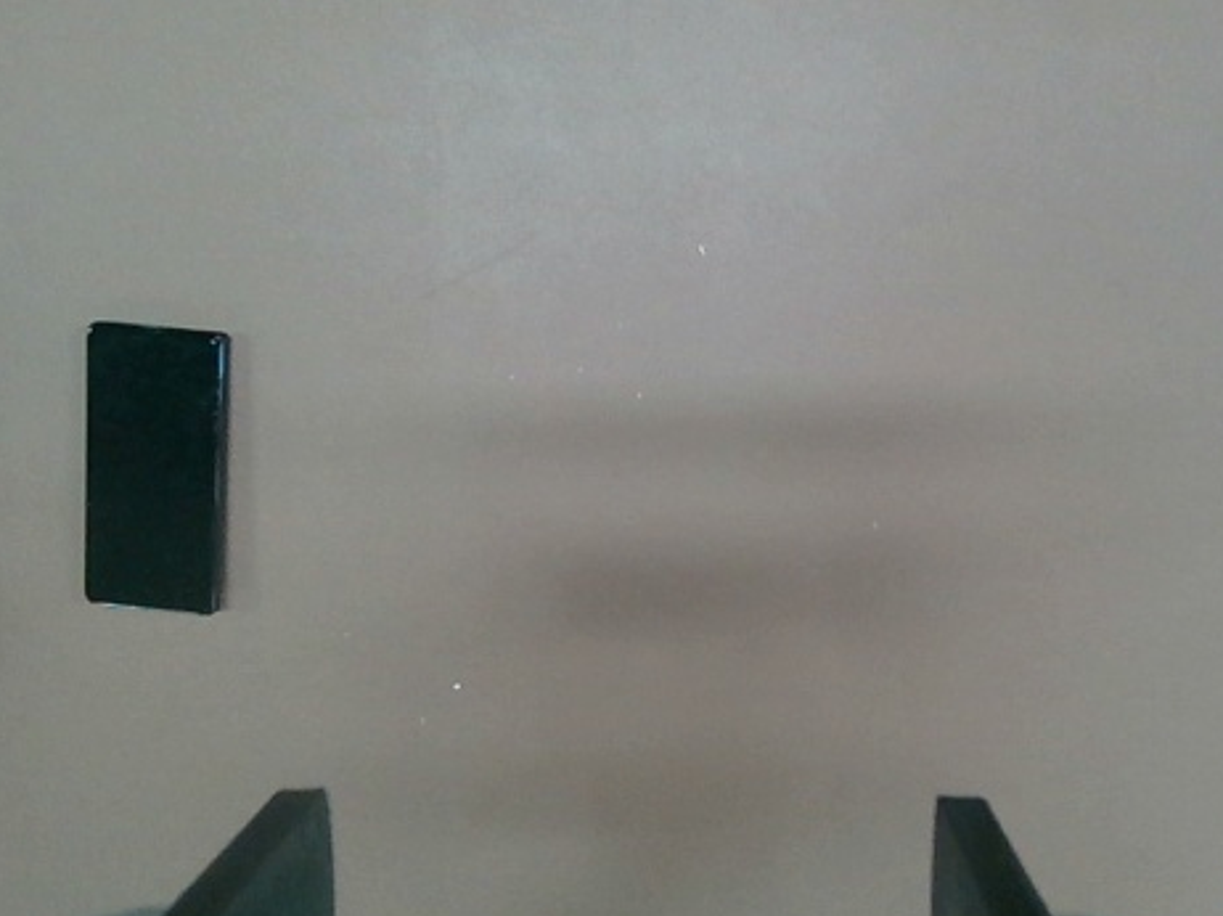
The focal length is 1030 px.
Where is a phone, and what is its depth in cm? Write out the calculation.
Position in the image: (154, 377)
Opposite edges: (152, 606), (159, 325)
Size in pixels = sqrt((159 - 152)**2 + (606 - 325)**2) = 281 px
Real size ~ 15.7 cm
Distance from the camera = focal length * real size / size in pixels = 1030 * 15.7 / 281 = 57.5 cm
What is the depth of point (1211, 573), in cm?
58.8
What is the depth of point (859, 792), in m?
0.60
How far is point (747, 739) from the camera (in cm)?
59.7
